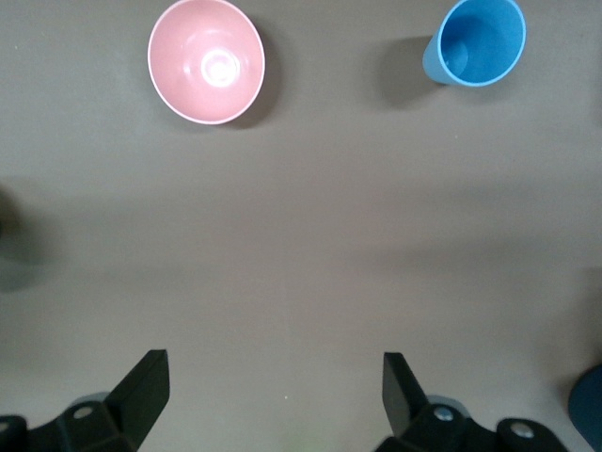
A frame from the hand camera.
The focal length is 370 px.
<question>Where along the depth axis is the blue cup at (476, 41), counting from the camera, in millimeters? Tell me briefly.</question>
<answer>Estimated at 421 millimeters.</answer>
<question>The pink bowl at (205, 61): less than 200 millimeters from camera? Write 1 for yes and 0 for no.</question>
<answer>0</answer>
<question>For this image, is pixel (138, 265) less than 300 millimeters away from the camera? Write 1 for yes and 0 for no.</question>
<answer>0</answer>
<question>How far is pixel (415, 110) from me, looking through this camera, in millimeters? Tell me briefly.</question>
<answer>Roughly 469 millimeters from the viewpoint.</answer>
